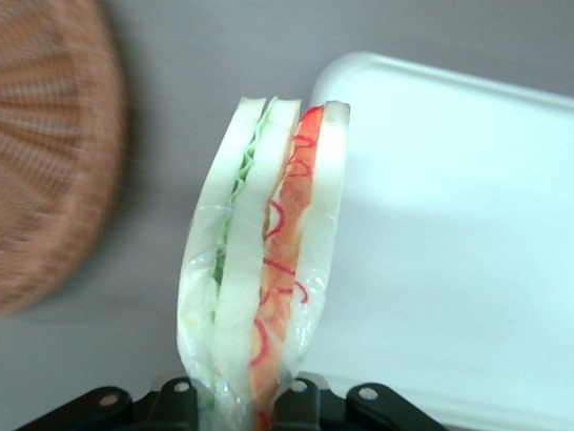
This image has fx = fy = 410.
Depth to the sandwich @ (262, 272), please. Roughly is fine.
Answer: approx. 0.12 m
Depth to pixel (5, 269), please. Roughly is fine.
Answer: approx. 0.28 m
Depth to pixel (175, 423), please. Roughly is fine.
Answer: approx. 0.09 m
Depth to pixel (246, 241), please. Roughly is fine.
Answer: approx. 0.12 m
Depth to pixel (173, 186), please. Roughly is fine.
Answer: approx. 0.30 m
Depth to pixel (480, 126), please. Roughly is fine.
Answer: approx. 0.29 m
Estimate the real-world distance between the sandwich @ (262, 272) and pixel (246, 241). Roughly is fine.
Answer: approx. 0.01 m
Distance of pixel (458, 172) from the lens? Roughly is fine.
Answer: approx. 0.30 m
